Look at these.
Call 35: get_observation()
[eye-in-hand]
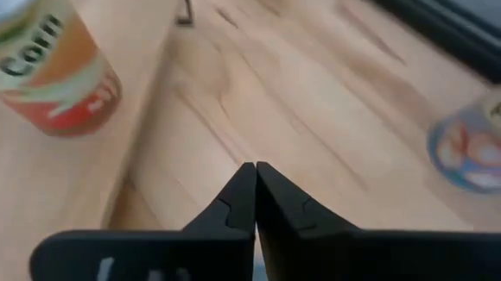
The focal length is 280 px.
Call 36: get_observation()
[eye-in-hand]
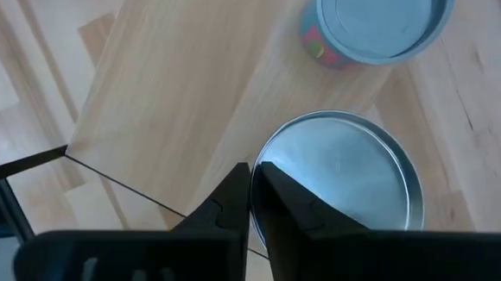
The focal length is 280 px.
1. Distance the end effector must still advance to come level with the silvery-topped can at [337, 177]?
12 mm
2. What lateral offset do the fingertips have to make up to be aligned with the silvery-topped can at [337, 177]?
38 mm right
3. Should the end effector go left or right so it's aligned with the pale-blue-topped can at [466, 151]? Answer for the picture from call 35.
right
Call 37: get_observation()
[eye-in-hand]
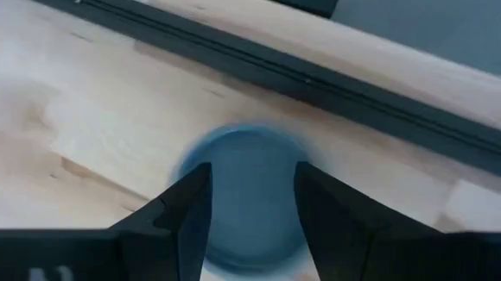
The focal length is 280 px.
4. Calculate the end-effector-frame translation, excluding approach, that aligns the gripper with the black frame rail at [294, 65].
26 mm right; 34 mm up
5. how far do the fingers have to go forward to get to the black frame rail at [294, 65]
57 mm
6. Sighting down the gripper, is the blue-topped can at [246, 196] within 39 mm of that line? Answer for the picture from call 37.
yes
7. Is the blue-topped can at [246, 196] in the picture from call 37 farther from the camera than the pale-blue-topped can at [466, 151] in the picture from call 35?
no
